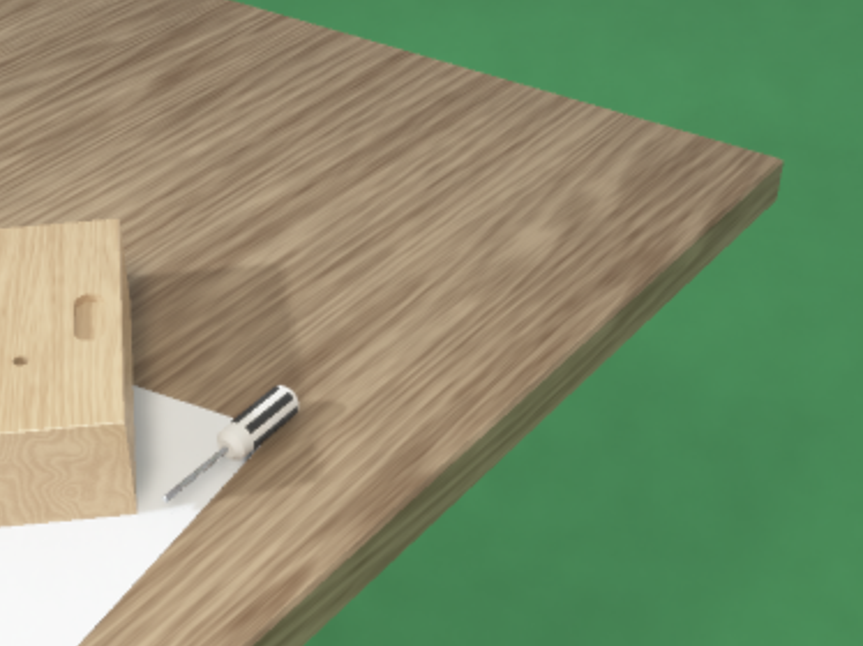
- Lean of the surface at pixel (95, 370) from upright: 90°
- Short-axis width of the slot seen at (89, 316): 1.4 centimetres
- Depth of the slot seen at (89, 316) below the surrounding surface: 0.5 centimetres
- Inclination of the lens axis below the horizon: 34°
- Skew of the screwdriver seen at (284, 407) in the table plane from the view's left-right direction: 57°
